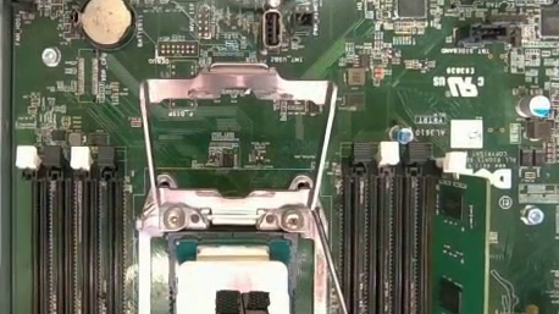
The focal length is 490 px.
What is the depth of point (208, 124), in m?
0.196
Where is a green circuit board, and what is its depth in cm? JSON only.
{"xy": [389, 38], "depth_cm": 19.5}
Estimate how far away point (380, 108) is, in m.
0.195
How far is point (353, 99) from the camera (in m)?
0.195
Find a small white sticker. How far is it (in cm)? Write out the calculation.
Position in the image: (465, 130)
Opposite edges: (450, 134), (482, 134)
Size in pixels = 482 − 450 = 32 px
Physical size ≈ 1.3 cm
Depth = focal length × physical size ÷ size in pixels = 490 × 1.3 ÷ 32 = 19.9 cm
